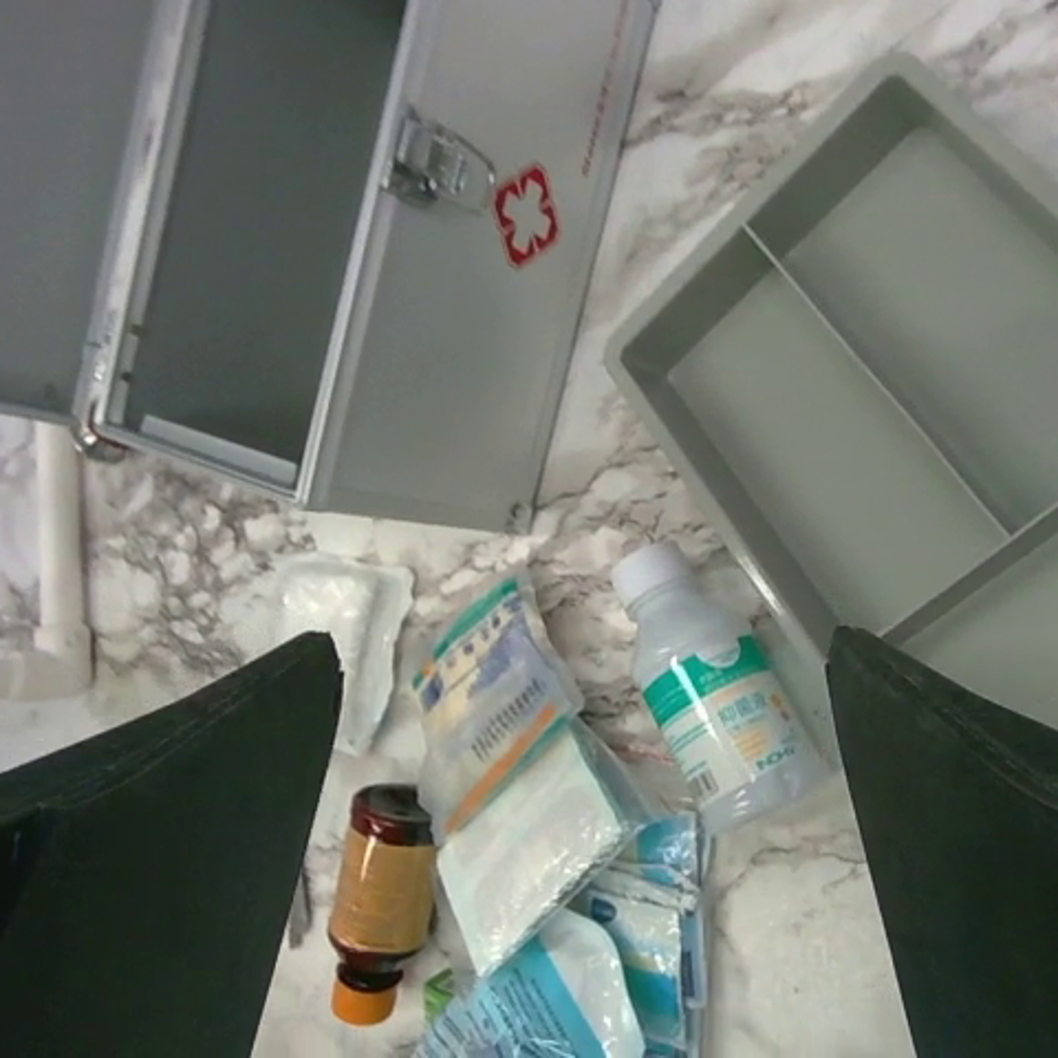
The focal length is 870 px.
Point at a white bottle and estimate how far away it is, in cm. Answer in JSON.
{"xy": [746, 754], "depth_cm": 27.4}
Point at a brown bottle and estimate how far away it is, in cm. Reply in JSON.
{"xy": [382, 909], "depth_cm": 36.8}
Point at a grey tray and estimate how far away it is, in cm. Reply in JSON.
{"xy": [959, 435], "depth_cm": 28.5}
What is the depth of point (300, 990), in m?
0.452
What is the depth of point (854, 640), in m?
0.133
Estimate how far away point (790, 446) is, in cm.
31.9
